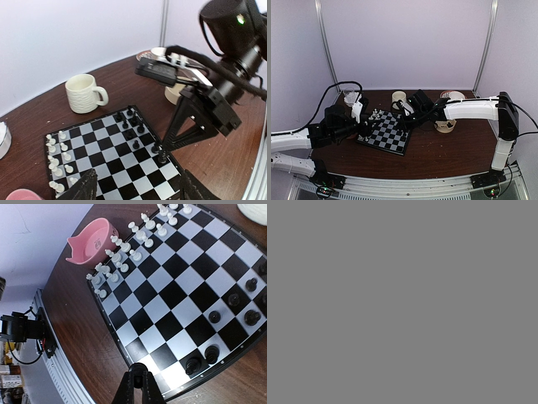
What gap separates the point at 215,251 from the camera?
0.17m

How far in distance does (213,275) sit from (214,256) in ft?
0.09

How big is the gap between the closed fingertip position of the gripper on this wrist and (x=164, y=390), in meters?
0.12

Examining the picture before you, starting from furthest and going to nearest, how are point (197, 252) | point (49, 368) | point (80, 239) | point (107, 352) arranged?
point (49, 368), point (80, 239), point (107, 352), point (197, 252)

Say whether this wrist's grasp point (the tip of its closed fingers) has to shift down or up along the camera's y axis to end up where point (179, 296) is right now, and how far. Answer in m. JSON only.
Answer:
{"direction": "up", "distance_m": 0.064}

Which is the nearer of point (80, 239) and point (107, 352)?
point (107, 352)

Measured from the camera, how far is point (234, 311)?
147 millimetres

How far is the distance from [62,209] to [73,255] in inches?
9.79

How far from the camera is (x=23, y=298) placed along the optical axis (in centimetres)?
49.7

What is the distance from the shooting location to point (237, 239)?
0.512ft

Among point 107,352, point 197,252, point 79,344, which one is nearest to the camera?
point 197,252

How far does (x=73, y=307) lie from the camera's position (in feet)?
1.12

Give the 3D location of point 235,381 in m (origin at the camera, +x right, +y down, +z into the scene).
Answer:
(0.137, 0.109, 0.139)

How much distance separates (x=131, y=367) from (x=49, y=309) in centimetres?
43.0

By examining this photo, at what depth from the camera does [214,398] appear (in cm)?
14.8

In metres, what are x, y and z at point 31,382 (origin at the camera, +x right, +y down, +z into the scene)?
(-0.470, 0.360, 0.447)

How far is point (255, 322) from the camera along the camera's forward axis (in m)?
0.13

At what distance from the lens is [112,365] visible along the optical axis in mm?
246

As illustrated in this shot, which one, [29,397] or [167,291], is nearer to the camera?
[167,291]

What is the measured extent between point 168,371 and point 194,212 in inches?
10.32

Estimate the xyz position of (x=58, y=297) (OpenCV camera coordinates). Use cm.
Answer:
(-23.5, -1.8, 39.3)

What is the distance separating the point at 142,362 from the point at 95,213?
0.45m

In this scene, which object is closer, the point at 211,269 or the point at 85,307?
the point at 211,269

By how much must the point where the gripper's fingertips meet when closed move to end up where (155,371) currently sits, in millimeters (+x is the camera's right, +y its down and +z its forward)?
(27, 45, 95)

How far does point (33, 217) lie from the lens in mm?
340

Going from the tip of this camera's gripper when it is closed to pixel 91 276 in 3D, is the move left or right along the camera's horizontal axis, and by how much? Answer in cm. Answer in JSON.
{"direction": "left", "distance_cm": 8.8}

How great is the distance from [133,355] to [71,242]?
311mm
